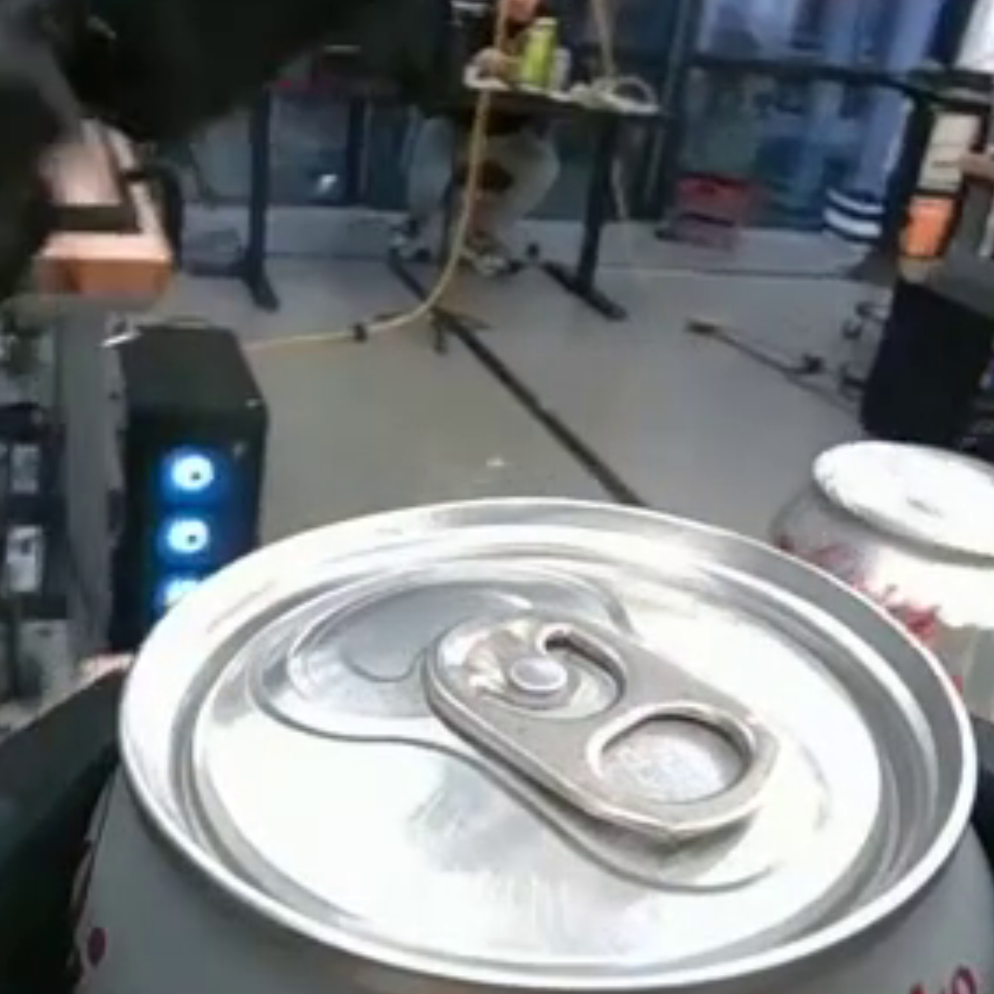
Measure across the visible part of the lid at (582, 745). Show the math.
True span: about 5.6 cm
Edge pixels: (127, 745), (971, 745)
Span in the image = 971 - 127 = 844 px
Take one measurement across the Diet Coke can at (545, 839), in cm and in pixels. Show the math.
True span: about 5.5 cm
Edge pixels: (96, 839), (971, 839)
Span in the image = 971 - 96 = 875 px
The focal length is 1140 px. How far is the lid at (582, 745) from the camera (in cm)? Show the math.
Distance = focal length * true span / span in the image = 1140 * 5.6 / 844 = 7.6 cm
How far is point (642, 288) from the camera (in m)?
4.620
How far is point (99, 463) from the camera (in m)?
1.473
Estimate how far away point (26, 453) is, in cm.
206.7
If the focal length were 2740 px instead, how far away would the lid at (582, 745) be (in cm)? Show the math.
Distance = focal length * true span / span in the image = 2740 * 5.6 / 844 = 18.2 cm
